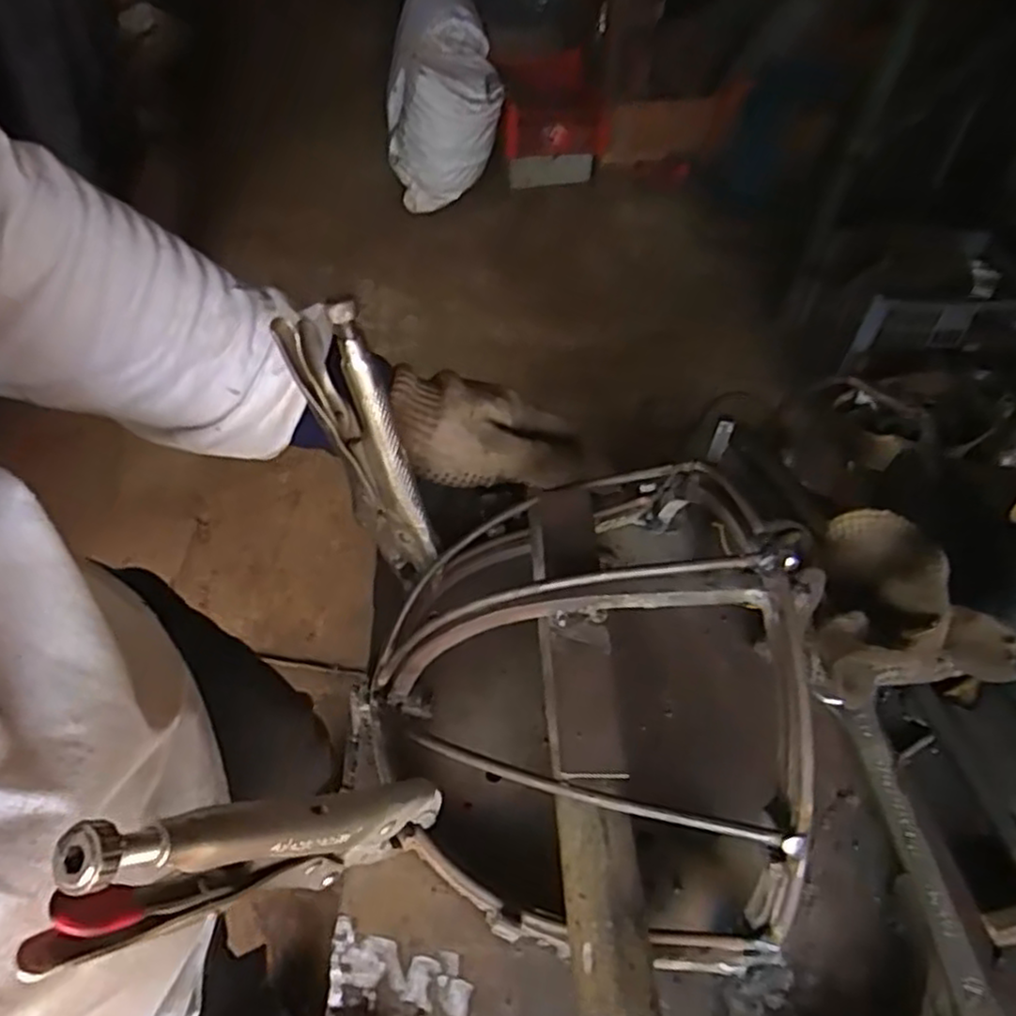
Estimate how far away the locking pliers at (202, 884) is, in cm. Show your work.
Edge pixels: (21, 943), (441, 806)
Actual span parallel to the image plane ≈ 15.2 cm
Span in the image = √((441 - 21)² + (943 - 806)²) = 442 px
Focal length ≈ 720 px
Distance = focal length · actual span / span in the image = 720 · 15.2 / 442 = 24.8 cm
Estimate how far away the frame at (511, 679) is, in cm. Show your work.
Edge pixels: (661, 465), (661, 968)
Actual span parallel to the image plane ≈ 22.2 cm
Span in the image = 968 - 465 = 503 px
Distance = focal length · actual span / span in the image = 720 · 22.2 / 503 = 31.8 cm
